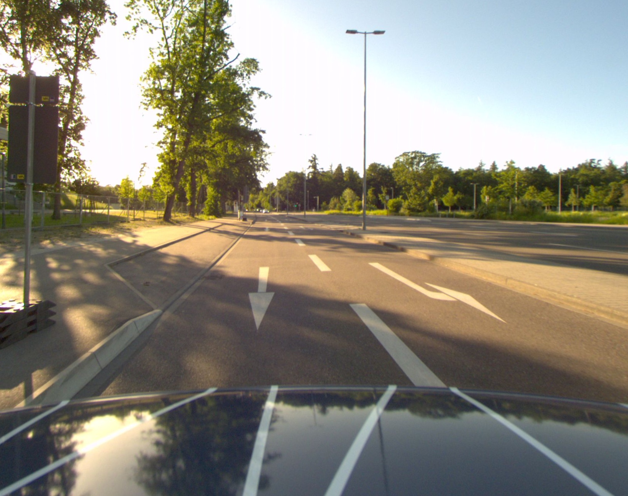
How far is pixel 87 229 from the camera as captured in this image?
749 inches

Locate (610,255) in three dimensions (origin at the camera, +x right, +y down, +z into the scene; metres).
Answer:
(8.73, 0.14, 11.66)

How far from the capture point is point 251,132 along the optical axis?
3731 cm

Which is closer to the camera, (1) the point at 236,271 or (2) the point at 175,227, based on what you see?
(1) the point at 236,271

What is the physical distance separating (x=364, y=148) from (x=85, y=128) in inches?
734

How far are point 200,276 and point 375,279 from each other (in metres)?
4.32

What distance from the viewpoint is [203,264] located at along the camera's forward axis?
34.3 feet

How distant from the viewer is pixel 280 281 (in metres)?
8.14

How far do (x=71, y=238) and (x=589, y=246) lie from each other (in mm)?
20483

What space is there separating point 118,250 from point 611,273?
1390 cm

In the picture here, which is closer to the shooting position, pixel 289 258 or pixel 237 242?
pixel 289 258

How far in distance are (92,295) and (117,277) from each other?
190cm

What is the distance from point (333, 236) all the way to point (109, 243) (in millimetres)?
11030

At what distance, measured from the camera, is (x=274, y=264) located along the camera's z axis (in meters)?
10.6

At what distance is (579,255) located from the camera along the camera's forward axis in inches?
465

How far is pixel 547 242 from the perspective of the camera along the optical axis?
50.6 ft

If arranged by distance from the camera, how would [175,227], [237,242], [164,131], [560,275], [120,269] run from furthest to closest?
1. [164,131]
2. [175,227]
3. [237,242]
4. [120,269]
5. [560,275]

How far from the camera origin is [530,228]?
23546mm

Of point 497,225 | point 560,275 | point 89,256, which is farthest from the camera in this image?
point 497,225

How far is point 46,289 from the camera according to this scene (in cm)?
626

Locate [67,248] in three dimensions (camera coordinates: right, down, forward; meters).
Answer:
(-8.67, 0.02, 11.31)

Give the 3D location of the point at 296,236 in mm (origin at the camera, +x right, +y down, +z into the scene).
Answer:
(-1156, -685, 19728)

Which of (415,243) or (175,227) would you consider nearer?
(415,243)
